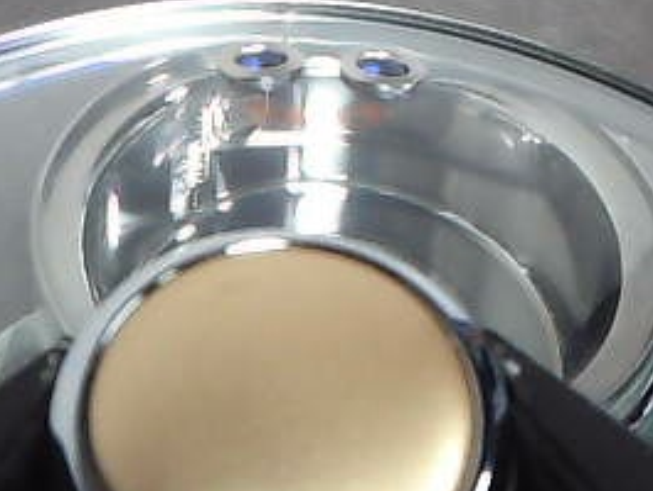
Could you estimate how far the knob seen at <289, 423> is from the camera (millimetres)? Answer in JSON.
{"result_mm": 100}

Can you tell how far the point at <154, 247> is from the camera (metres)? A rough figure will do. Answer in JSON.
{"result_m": 0.18}

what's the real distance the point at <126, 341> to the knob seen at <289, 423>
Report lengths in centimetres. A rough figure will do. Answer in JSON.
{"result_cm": 2}

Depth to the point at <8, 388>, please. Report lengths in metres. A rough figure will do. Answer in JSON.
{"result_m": 0.11}

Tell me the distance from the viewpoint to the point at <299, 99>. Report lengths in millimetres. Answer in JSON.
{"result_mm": 188}

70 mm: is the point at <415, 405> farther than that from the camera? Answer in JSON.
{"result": true}

